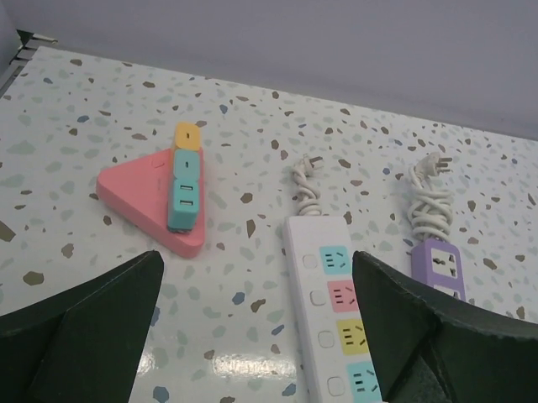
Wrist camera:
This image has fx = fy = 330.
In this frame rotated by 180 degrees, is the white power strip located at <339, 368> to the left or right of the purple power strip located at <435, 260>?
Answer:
Right.
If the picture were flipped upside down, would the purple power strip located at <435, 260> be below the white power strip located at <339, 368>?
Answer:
Yes.
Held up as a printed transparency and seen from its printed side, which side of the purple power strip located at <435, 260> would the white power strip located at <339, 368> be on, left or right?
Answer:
Left.
